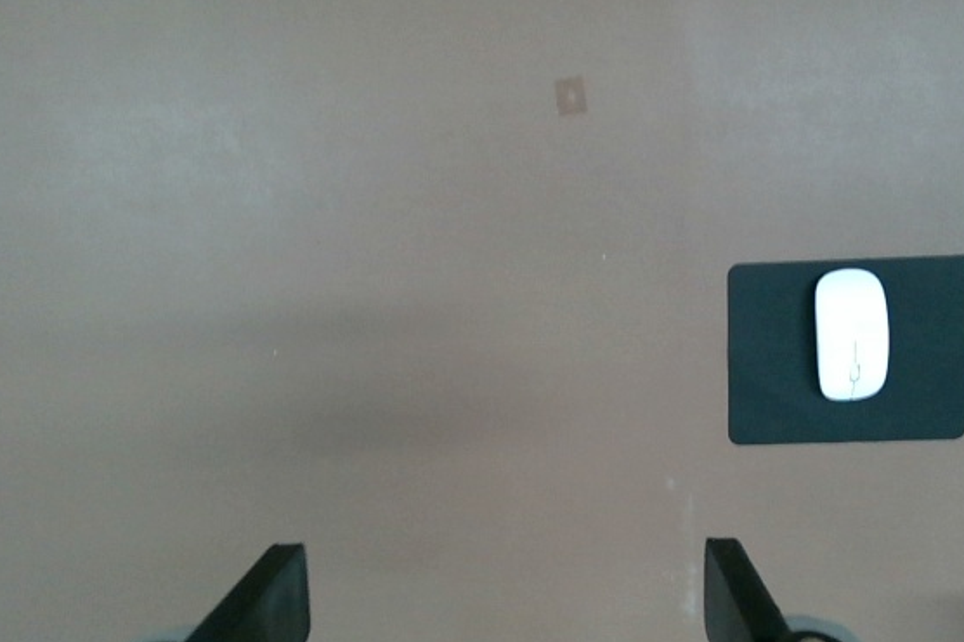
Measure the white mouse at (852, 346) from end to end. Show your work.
Actual size ≈ 11.1 cm
Edges: (852, 269), (852, 399)
Apparent size = 399 - 269 = 130 px
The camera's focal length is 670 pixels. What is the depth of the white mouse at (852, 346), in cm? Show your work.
Distance from the camera = focal length × actual size / apparent size = 670 × 11.1 / 130 = 57.2 cm
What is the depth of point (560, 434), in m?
0.601
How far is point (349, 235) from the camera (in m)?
0.584
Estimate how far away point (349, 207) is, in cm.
58.0
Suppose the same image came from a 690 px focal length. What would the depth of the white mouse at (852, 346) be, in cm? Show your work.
Distance from the camera = focal length × actual size / apparent size = 690 × 11.1 / 130 = 58.9 cm
